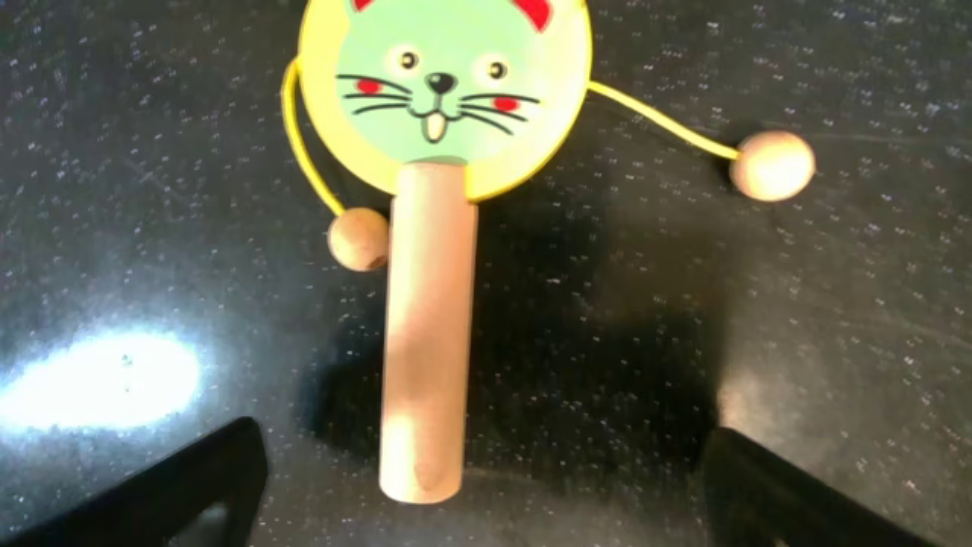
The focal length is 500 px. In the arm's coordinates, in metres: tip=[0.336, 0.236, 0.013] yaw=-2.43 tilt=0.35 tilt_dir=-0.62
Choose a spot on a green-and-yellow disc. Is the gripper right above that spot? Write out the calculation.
Green-and-yellow disc: at (441, 129)
Spot straight below the gripper: (486, 425)
Error right in the picture ≈ -0.009 m
Error up in the picture ≈ 0.058 m
Picture right, in the arm's axes = (cos(yaw), sin(yaw)) = (cos(-2.43), sin(-2.43)) = (-0.757, -0.653)
Picture up, in the arm's axes = (-sin(yaw), cos(yaw)) = (0.653, -0.757)
Move = error right × picture right + error up × picture up = -0.009 × (-0.757, -0.653) + 0.058 × (0.653, -0.757) = (0.045, -0.038) m
Goal = tip + move = (0.336, 0.236) + (0.045, -0.038) = (0.381, 0.198) m
Distance to move = √(0.045² + (-0.038)²) = 0.059 m
Lined up (within 0.02 m)? 0.059 ≥ 0.02, so no
